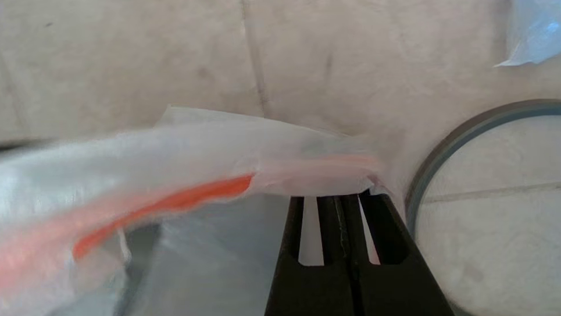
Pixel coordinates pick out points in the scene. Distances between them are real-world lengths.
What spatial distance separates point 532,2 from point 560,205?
0.623ft

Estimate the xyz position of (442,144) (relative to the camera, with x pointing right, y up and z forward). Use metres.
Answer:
(0.151, 0.013, 0.342)

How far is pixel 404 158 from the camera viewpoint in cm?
35.5

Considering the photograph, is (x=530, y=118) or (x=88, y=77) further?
(x=88, y=77)

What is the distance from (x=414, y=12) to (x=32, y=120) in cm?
44.0

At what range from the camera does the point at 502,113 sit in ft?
1.050

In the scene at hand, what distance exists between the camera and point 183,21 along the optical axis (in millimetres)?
379

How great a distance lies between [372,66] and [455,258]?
208 mm

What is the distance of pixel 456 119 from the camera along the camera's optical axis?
0.335 meters

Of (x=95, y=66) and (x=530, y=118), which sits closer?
(x=530, y=118)

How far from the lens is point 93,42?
0.415 meters

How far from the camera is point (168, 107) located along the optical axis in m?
0.405

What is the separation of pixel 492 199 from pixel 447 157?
60 millimetres

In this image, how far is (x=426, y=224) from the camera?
1.204 ft

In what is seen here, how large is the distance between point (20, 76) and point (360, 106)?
392 mm

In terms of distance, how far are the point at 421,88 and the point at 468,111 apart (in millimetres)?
47

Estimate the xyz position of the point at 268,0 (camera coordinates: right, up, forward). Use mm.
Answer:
(-11, 144, 348)

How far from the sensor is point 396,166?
361 millimetres

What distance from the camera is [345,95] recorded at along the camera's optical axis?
1.158 feet

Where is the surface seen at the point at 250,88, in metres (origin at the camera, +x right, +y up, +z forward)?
(-0.030, 0.068, 0.374)
